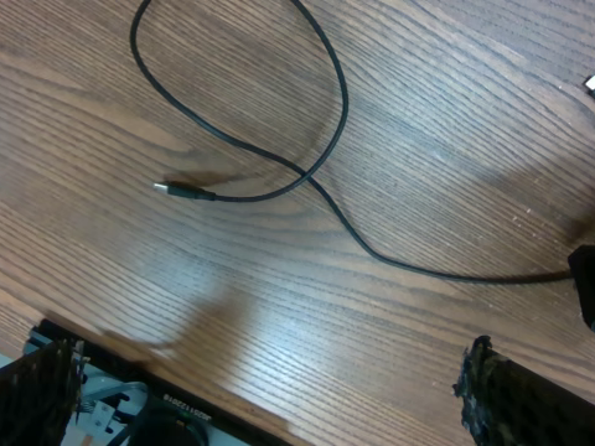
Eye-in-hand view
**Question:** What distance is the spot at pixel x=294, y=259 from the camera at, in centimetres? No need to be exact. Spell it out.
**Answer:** Thirty-three centimetres.

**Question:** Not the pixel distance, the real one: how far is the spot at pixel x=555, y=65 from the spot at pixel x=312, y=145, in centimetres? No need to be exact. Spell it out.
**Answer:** Seventeen centimetres.

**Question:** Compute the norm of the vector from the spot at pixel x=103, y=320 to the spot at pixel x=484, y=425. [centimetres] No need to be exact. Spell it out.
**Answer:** Thirty-four centimetres.

